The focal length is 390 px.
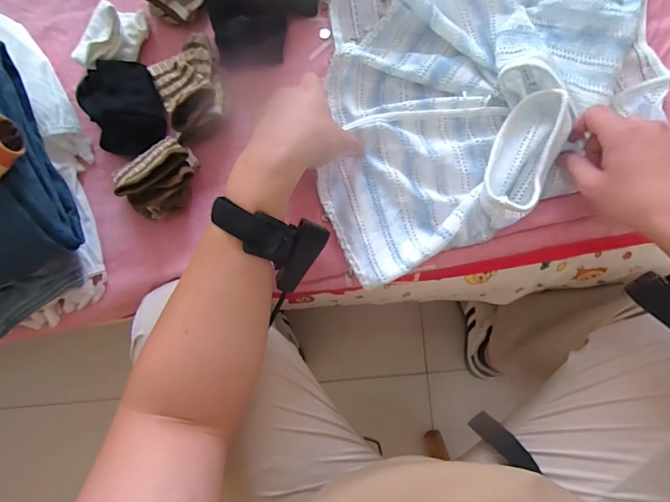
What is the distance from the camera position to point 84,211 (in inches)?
17.96

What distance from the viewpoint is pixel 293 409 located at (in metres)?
0.425

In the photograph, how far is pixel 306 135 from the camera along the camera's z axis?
33.9cm

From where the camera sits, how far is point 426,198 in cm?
43.8

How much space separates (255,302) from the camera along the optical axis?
33.7 cm

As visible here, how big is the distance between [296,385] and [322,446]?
93 millimetres

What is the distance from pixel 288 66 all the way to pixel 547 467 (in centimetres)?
56.5

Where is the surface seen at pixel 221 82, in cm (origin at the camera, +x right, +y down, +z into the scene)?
(-13.7, -20.3, 46.9)

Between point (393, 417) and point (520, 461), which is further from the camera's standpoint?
point (393, 417)

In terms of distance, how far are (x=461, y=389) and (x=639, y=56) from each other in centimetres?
73.2

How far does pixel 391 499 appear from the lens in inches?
12.23

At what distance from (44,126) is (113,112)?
0.255 feet

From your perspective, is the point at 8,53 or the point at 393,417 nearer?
the point at 8,53

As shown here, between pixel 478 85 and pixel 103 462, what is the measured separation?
0.506m

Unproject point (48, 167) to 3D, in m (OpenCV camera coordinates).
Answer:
(-0.298, -0.087, 0.405)

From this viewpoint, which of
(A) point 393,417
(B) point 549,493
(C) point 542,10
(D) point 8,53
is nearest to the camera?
(B) point 549,493

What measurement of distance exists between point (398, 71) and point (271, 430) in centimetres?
42.1

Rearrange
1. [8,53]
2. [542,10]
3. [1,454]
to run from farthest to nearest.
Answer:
[1,454] → [542,10] → [8,53]

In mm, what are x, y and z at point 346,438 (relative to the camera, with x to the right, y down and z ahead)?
(15, 231, 479)

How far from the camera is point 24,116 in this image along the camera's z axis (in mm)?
396

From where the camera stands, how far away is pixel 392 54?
46.5 centimetres

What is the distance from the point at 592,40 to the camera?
17.04 inches

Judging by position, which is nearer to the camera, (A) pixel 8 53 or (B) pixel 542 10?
(A) pixel 8 53
